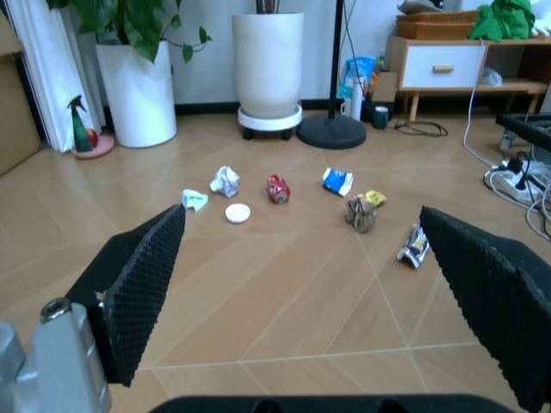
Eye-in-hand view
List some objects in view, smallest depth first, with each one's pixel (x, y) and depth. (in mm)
- blue and white packet: [416, 246], 852 mm
- white round lid: [236, 212], 1044 mm
- crushed red can: [278, 190], 1100 mm
- light blue crumpled tissue: [194, 200], 1102 mm
- yellow wrapper: [375, 197], 1112 mm
- crumpled white paper: [225, 181], 1135 mm
- blue and white packet: [337, 181], 1163 mm
- white plant pot: [268, 48], 1401 mm
- green spray bottle: [82, 142], 1438 mm
- white plant pot: [139, 91], 1454 mm
- black lamp stand: [331, 130], 1593 mm
- white wooden cabinet: [421, 66], 1677 mm

